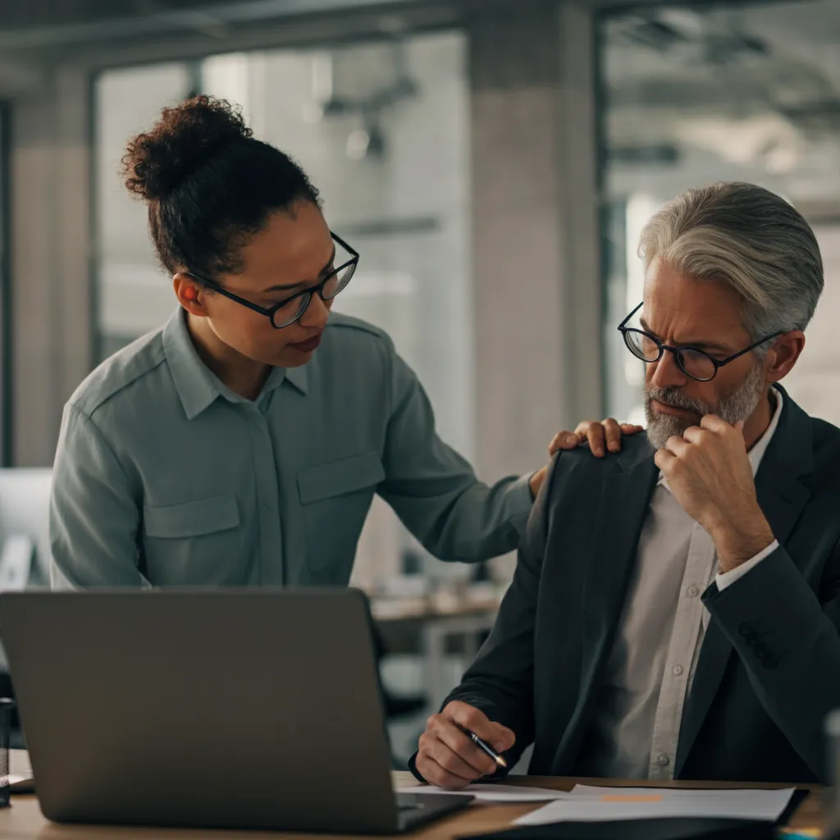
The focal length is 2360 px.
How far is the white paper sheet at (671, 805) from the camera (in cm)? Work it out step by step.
Opposite edges: (540, 807), (789, 803)
True size ≈ 23.0 cm
Size in pixels = sqrt((789 - 540)^2 + (807 - 803)^2) = 249 px
Depth = focal length * true size / size in pixels = 2360 * 23.0 / 249 = 218.0 cm
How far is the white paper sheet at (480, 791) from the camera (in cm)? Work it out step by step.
Opposite edges: (398, 792), (566, 792)
True size ≈ 16.4 cm
Size in pixels = 566 - 398 = 168 px
Depth = focal length * true size / size in pixels = 2360 * 16.4 / 168 = 230.4 cm
